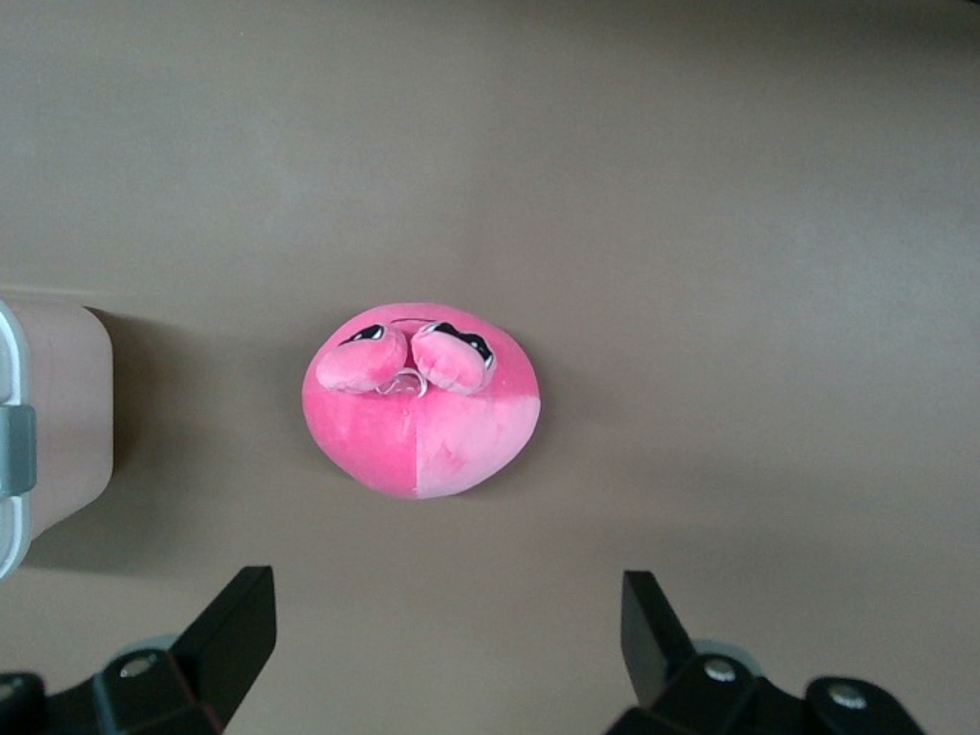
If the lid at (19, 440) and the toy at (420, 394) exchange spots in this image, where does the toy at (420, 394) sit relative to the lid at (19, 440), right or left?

Left.

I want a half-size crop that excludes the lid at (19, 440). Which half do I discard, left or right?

Left.

